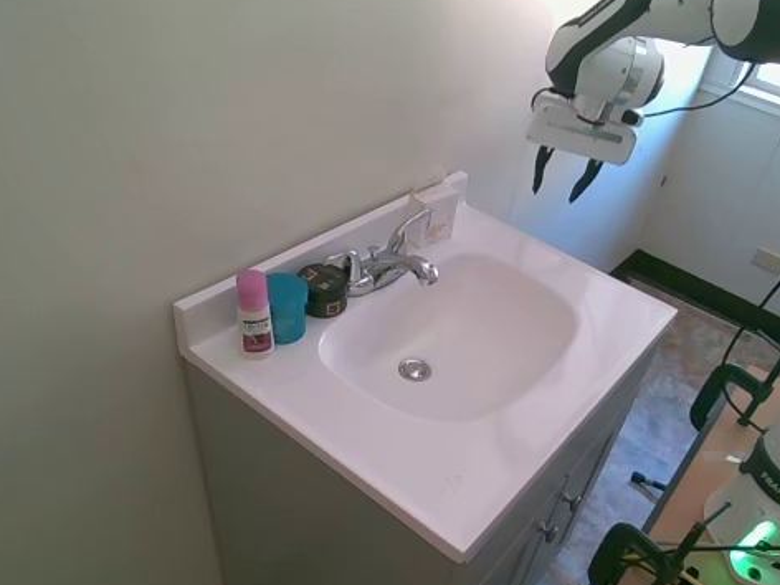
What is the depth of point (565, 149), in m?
1.161
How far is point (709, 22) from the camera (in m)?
0.757
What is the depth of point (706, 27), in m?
0.767
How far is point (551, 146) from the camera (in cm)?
115.7
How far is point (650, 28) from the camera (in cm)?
81.0
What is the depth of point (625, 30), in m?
0.832
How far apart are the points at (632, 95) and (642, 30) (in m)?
0.164
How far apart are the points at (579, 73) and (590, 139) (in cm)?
21.4
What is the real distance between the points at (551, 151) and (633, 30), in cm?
34.9
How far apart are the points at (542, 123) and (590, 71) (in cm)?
18.5
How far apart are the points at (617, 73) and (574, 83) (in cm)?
6.3
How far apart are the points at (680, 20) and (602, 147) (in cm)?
38.1
